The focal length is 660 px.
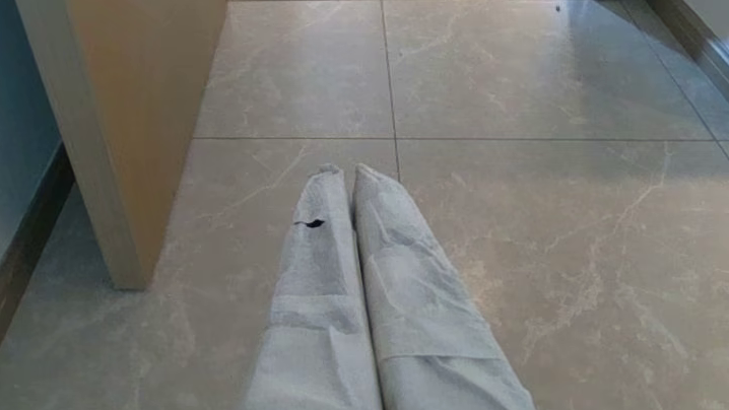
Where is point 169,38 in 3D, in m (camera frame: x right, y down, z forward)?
(-0.332, -0.283, 1.101)

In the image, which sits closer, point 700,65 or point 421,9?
point 700,65

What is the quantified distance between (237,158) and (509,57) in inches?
26.97

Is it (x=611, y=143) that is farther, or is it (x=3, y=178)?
(x=611, y=143)

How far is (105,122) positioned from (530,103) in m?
0.910

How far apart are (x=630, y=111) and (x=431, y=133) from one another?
40.8cm

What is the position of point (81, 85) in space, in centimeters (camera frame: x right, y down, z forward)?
(-32.5, -13.7, 73.4)

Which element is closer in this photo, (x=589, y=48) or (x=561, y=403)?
(x=561, y=403)

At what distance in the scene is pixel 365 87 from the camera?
4.693 ft

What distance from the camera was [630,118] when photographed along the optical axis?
1.371 m

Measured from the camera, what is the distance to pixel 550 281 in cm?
103.6

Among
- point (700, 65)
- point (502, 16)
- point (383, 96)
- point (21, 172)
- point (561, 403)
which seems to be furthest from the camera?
point (502, 16)

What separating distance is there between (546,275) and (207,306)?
1.694 ft

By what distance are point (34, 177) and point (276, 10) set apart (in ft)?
2.825

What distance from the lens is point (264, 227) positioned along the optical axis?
109.8 centimetres

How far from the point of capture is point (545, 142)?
1.303 m

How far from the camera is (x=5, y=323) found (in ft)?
2.973

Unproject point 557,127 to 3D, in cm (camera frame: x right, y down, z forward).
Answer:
(37.0, -14.9, 134.0)

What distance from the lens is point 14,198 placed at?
0.967 metres

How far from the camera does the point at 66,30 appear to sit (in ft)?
2.261

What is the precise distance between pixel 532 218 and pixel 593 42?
663 mm

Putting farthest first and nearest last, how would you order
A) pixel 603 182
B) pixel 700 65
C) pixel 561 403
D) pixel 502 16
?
pixel 502 16 → pixel 700 65 → pixel 603 182 → pixel 561 403

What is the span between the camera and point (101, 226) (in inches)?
34.67
